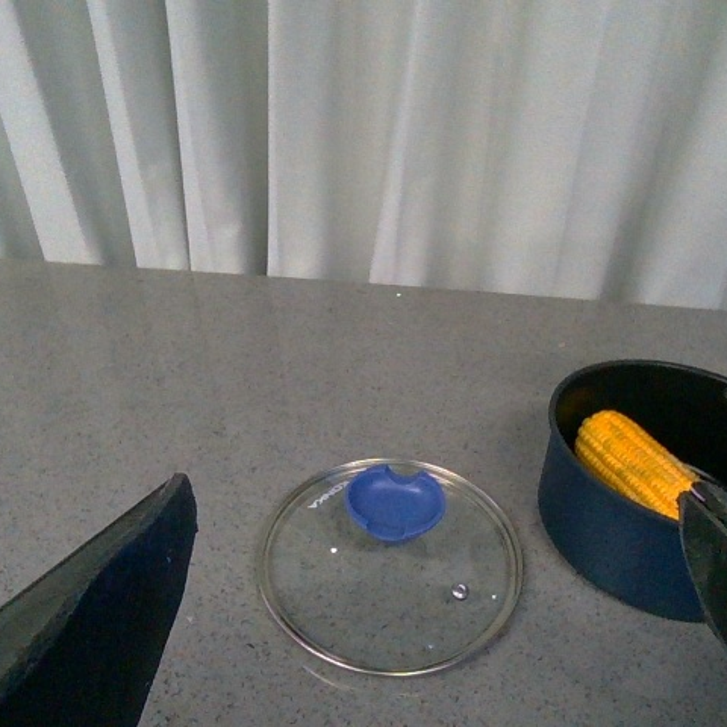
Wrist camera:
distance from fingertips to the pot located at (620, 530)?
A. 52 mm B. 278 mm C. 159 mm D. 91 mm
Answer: B.
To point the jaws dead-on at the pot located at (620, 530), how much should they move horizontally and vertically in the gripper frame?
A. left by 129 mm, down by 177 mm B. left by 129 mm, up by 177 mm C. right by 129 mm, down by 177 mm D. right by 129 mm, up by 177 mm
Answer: C.
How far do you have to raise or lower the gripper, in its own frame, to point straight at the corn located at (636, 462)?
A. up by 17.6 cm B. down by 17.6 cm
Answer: B.
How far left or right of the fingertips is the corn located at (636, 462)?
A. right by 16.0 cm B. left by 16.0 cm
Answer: A.
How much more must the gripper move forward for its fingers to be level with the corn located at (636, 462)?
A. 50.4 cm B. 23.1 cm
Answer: B.
